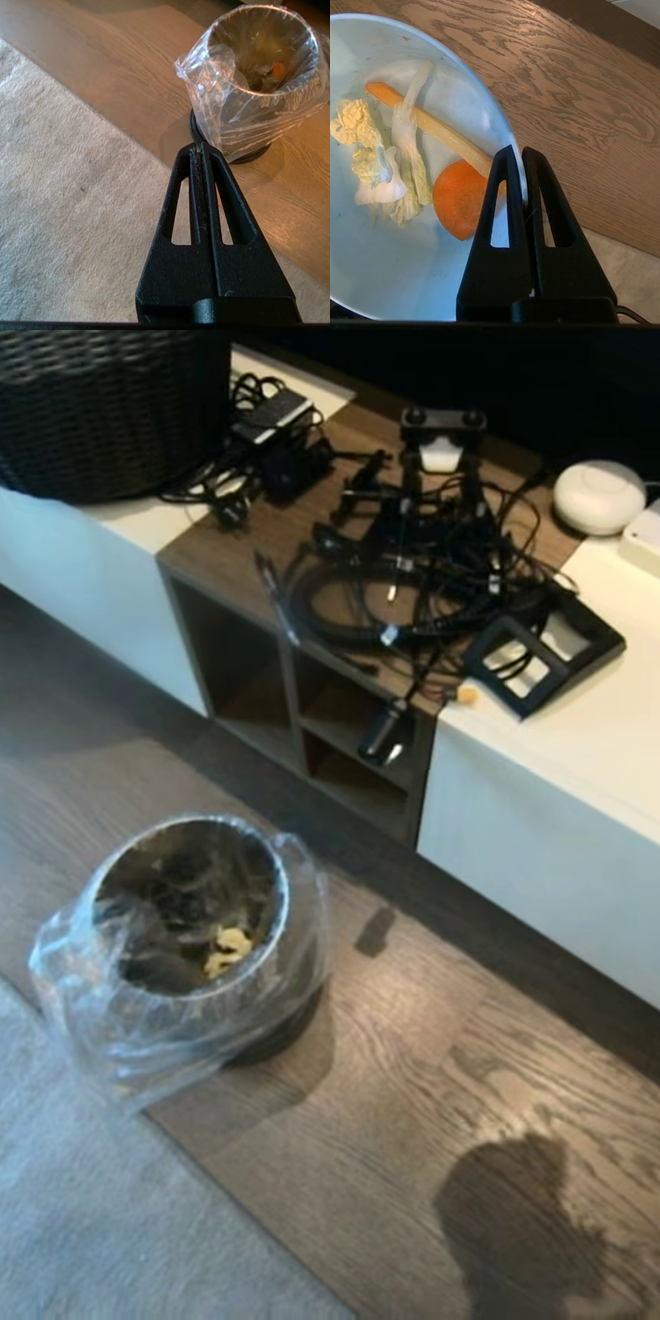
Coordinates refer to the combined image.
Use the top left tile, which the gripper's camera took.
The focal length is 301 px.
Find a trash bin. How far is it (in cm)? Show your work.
Location: (259, 119)
Opposite edges: (196, 118), (314, 30)
Apparent size = √((314 - 196)² + (118 - 30)²) = 147 px
Actual size ≈ 26.9 cm
Distance = focal length · actual size / apparent size = 301 · 26.9 / 147 = 55.1 cm
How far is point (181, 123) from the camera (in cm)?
83.0
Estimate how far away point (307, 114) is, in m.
0.524
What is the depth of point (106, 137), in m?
0.813
